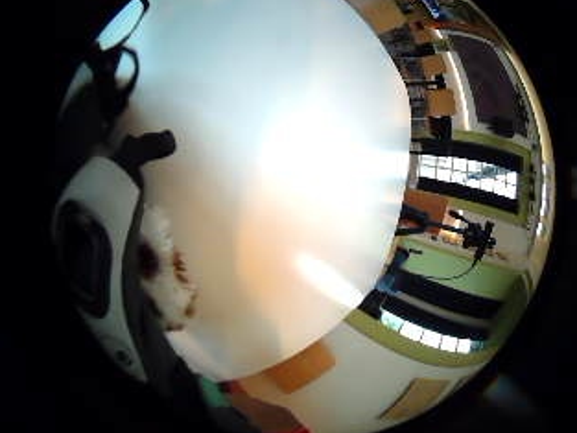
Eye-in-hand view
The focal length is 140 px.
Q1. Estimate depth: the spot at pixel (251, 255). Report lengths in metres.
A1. 0.101 m.

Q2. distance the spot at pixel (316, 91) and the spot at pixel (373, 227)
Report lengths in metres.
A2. 0.211 m.

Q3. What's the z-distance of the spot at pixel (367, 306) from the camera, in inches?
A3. 81.9 in.

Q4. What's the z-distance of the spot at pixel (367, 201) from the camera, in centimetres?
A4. 17.0 cm.

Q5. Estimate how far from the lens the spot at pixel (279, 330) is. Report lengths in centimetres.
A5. 16.6 cm.

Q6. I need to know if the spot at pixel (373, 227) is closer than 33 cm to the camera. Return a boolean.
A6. True

